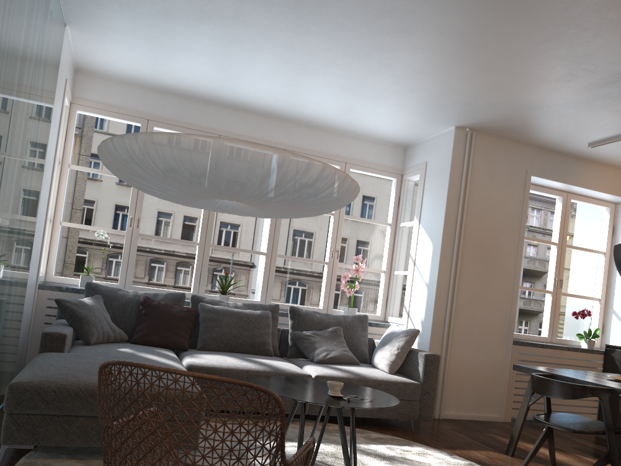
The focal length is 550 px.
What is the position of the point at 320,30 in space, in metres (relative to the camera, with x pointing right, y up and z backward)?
(0.07, 1.37, -3.82)

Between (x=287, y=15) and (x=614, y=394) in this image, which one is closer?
(x=614, y=394)

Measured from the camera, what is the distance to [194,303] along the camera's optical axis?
4.78m

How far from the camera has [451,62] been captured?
4044 millimetres

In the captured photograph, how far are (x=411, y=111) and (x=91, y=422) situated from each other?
3.77 meters

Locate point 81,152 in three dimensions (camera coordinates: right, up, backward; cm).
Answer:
(-2415, 839, -5864)

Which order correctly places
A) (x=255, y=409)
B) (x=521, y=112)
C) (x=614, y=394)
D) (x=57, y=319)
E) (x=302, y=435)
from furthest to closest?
(x=521, y=112)
(x=57, y=319)
(x=614, y=394)
(x=302, y=435)
(x=255, y=409)

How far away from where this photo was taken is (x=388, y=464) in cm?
334

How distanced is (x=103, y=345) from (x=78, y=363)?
2.89ft

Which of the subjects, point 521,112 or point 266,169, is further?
point 521,112

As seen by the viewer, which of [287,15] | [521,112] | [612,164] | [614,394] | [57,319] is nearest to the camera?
[614,394]

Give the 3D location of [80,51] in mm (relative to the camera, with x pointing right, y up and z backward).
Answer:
(-1929, 1516, -4734)

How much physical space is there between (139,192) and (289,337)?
1.99 m

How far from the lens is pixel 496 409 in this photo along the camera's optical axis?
533cm

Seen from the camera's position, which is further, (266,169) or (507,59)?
(507,59)

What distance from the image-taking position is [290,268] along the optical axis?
55809 millimetres

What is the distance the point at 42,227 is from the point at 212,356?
173 cm

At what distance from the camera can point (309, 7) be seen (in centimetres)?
355

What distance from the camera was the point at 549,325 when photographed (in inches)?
232

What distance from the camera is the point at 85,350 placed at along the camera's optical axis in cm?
370

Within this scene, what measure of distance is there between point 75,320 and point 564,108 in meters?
4.20

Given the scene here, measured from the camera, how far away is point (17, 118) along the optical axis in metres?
3.00

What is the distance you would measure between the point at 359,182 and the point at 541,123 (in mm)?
51869
